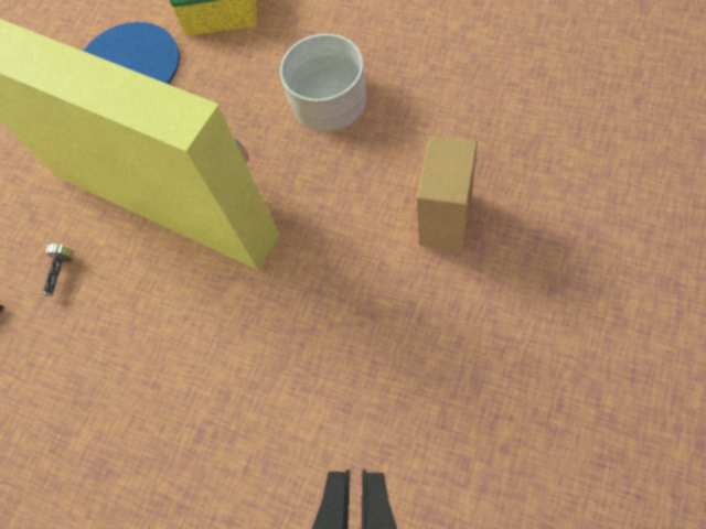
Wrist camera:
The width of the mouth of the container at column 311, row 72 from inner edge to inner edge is 61 millimeters.
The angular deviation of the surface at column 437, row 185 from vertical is 90°.
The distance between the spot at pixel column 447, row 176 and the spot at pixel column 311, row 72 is 191 millimeters.
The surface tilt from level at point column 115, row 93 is 0°.
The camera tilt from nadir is 24°.
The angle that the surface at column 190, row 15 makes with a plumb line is 0°.
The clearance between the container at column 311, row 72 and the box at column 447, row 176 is 86 millimeters.
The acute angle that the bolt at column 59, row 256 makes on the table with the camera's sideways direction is 84°.
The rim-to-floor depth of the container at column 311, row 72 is 39 millimeters.
